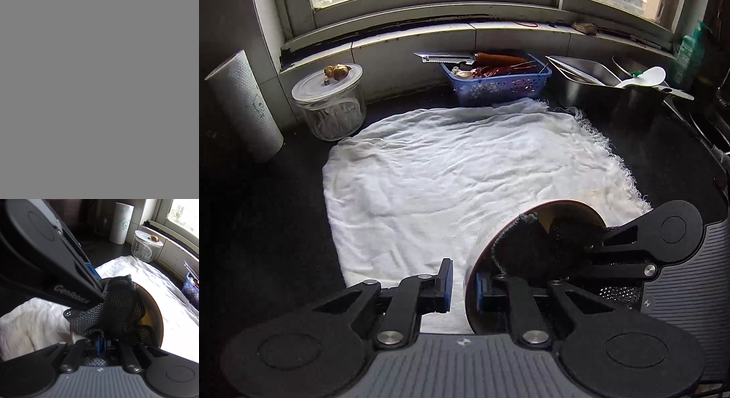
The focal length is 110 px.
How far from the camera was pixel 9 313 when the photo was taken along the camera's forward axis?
167 mm

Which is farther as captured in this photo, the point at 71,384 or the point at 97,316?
the point at 97,316

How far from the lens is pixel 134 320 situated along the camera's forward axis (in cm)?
10.7

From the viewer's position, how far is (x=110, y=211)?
0.392m

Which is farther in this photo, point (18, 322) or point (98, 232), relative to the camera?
point (98, 232)

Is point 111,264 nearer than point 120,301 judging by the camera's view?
No

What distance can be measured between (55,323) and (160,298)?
23.2cm

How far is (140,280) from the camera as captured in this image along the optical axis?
0.275m

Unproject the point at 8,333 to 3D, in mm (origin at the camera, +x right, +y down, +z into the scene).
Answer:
(-157, 57, 143)

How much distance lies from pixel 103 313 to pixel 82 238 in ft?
1.330

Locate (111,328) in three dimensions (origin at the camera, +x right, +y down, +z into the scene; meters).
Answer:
(0.012, 0.030, 0.110)

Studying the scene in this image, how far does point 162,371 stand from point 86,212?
0.537 m

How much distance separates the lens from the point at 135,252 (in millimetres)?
346

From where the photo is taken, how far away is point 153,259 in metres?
0.341

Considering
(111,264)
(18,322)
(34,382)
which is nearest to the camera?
(34,382)

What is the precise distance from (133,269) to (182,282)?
0.200 m

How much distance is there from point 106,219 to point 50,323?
47.3 centimetres

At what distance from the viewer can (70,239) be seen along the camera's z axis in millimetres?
99

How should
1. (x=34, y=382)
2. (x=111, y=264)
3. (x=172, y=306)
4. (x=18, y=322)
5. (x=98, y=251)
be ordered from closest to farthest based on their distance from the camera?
(x=34, y=382) → (x=18, y=322) → (x=172, y=306) → (x=111, y=264) → (x=98, y=251)

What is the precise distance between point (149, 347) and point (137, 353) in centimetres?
1.1

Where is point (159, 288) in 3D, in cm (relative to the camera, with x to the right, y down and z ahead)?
(15.5, -2.9, 26.8)

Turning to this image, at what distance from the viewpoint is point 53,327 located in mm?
168

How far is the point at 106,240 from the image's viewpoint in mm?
436
